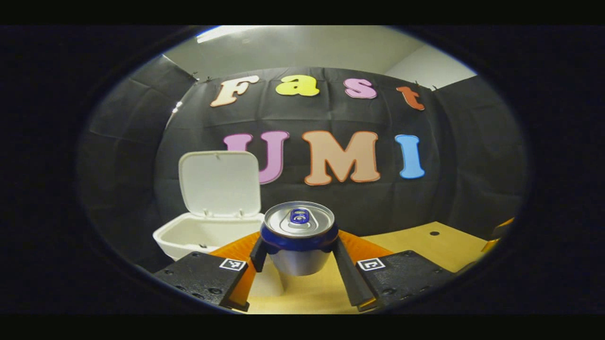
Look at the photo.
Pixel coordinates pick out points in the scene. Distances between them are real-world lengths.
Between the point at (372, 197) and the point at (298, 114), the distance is 0.552 m.
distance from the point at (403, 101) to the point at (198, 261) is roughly 0.976 m
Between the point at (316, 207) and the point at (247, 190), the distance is 0.236 m.
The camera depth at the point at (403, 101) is 0.601 m.
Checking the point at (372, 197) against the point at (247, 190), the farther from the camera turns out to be the point at (372, 197).
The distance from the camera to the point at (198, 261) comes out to 0.060 m.
